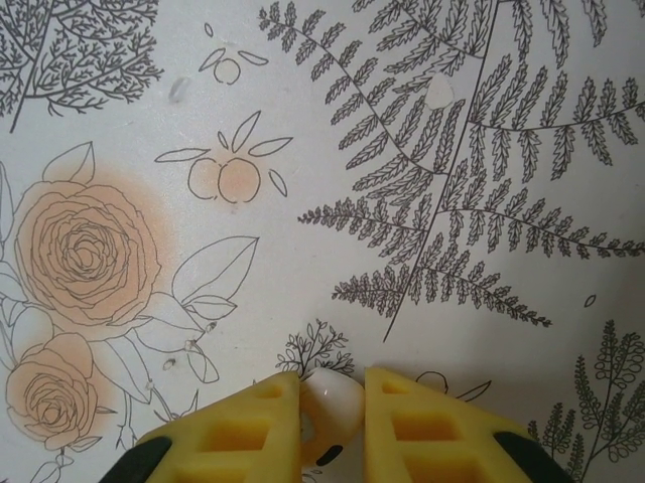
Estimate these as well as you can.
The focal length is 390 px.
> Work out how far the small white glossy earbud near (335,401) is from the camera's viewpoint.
In this image, the depth of the small white glossy earbud near (335,401) is roughly 85 millimeters.
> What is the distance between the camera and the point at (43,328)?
The range from the camera to the point at (43,328) is 102 millimeters.
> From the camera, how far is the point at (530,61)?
The point at (530,61) has a depth from the camera of 82 millimeters.
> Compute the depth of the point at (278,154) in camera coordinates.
Measured from the camera, the point at (278,154) is 89 millimeters away.
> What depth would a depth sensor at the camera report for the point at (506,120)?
In camera coordinates, the point at (506,120) has a depth of 84 millimeters.
